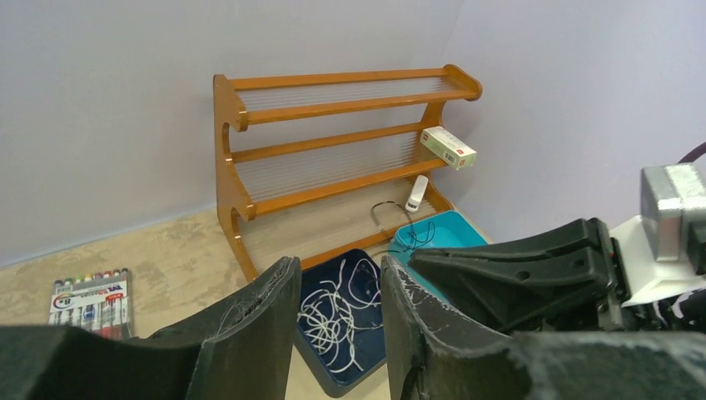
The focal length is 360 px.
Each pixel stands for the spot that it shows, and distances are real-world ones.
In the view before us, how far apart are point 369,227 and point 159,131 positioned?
1.445 feet

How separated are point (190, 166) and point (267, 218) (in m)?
0.181

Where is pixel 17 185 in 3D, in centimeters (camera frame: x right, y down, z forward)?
(-46.5, -2.5, 48.4)

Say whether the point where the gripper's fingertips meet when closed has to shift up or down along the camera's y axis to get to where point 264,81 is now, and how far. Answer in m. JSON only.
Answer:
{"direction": "up", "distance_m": 0.209}

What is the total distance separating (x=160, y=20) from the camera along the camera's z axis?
450 mm

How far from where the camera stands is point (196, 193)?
68.0cm

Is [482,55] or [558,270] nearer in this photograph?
[558,270]

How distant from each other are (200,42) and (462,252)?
18.15 inches

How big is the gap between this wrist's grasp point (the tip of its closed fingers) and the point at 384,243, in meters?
0.617

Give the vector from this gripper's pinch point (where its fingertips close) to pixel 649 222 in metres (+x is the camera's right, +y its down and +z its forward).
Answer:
(0.172, -0.014, 0.051)

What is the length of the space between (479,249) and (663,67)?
566mm

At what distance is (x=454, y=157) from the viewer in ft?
2.373

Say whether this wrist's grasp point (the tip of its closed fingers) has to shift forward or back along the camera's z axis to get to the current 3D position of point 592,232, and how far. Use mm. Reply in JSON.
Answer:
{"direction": "forward", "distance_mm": 76}

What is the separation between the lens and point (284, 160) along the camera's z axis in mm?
661

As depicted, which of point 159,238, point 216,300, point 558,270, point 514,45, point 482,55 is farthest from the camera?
point 482,55

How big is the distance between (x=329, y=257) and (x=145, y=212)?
1.120ft

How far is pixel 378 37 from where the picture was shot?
2.254ft

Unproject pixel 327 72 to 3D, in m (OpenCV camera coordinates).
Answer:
(-0.058, -0.244, 0.669)

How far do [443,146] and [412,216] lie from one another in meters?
0.189

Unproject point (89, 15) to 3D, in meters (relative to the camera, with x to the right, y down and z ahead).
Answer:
(-0.310, -0.216, 0.408)

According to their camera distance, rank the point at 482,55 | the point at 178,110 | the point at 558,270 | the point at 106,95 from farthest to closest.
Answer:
the point at 482,55 → the point at 178,110 → the point at 106,95 → the point at 558,270

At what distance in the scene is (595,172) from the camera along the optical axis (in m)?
0.688

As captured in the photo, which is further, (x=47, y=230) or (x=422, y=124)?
(x=422, y=124)

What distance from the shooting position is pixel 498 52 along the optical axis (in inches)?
30.04

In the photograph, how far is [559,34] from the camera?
2.186ft

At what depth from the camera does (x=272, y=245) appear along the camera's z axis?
2.265ft

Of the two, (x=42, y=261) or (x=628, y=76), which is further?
(x=628, y=76)
